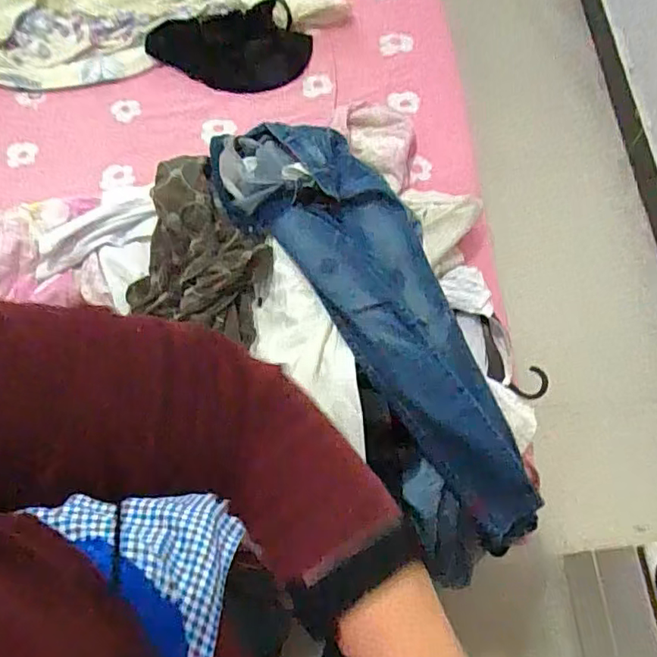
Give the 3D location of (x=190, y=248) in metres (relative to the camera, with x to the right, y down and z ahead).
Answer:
(-0.254, -0.148, 1.049)

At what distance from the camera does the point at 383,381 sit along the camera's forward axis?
34.83 inches

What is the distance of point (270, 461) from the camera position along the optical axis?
0.274 metres

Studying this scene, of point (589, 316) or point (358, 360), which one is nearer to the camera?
point (358, 360)

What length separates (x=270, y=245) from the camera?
1.020 meters

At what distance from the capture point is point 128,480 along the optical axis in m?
0.254

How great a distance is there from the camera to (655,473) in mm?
1611

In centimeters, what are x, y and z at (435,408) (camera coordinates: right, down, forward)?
(16.6, 12.5, 88.0)

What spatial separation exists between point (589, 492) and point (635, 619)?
1.963 feet

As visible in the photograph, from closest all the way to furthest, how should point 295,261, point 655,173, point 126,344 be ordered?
point 126,344
point 295,261
point 655,173

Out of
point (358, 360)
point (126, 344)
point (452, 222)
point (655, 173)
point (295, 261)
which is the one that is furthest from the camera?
point (655, 173)

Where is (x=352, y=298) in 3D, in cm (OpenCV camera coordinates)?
(4.0, -5.0, 93.6)

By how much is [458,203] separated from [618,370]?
3.437 ft

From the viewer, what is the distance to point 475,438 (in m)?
0.888

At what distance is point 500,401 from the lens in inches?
38.37

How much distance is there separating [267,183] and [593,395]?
4.317ft

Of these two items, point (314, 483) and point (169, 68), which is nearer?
point (314, 483)

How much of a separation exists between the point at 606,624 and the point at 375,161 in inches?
42.88

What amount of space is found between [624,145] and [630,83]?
0.626 ft

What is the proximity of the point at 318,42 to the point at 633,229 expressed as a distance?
1198 millimetres

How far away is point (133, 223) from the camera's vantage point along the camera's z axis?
3.643 ft

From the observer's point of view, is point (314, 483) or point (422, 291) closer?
point (314, 483)

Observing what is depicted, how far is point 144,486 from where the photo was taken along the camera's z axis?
26.0 centimetres
